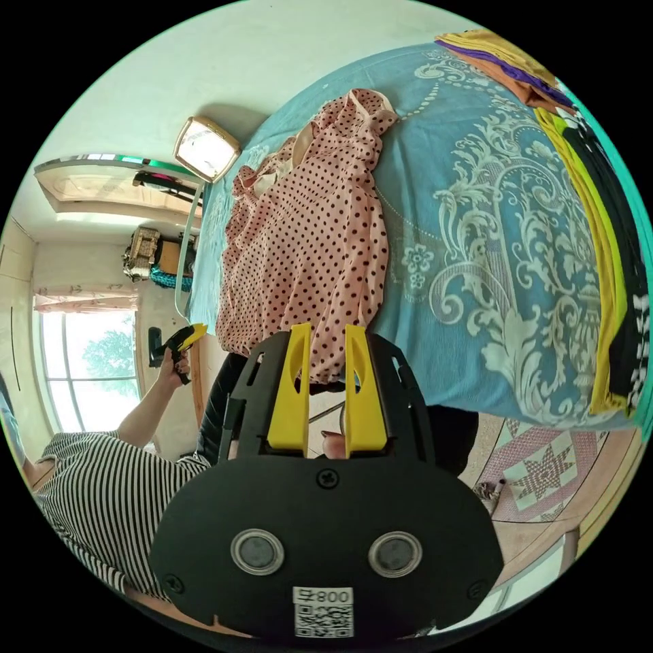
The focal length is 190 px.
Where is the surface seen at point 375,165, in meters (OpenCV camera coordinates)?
(0.071, -0.254, 0.218)

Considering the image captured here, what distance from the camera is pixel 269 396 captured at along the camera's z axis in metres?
0.073

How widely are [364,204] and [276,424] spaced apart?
25.9 centimetres

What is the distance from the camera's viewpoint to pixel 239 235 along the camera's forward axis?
0.454 m

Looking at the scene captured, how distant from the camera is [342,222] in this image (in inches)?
9.69

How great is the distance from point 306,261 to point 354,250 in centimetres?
10.3

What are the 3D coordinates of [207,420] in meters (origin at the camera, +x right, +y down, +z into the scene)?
(-0.339, 0.244, 0.437)

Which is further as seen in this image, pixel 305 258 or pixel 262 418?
pixel 305 258

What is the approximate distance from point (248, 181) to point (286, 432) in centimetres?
68.4

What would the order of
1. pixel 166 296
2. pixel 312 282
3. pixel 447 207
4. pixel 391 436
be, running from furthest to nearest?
pixel 166 296, pixel 312 282, pixel 447 207, pixel 391 436

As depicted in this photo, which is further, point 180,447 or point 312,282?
point 180,447

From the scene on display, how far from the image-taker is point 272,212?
1.263ft

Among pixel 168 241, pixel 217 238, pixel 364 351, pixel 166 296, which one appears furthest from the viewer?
pixel 166 296

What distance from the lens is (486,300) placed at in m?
0.148

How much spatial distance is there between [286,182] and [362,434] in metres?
0.455

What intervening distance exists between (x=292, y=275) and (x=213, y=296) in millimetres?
534

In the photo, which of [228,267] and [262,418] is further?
[228,267]

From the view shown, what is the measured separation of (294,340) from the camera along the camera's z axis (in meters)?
0.100

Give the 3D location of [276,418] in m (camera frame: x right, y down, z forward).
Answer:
(-0.020, 0.032, 0.066)

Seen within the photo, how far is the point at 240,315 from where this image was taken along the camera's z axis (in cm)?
46.4

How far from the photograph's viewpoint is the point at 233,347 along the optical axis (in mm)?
450

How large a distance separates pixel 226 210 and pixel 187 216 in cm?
165.7

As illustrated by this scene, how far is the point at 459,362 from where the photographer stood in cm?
16.5
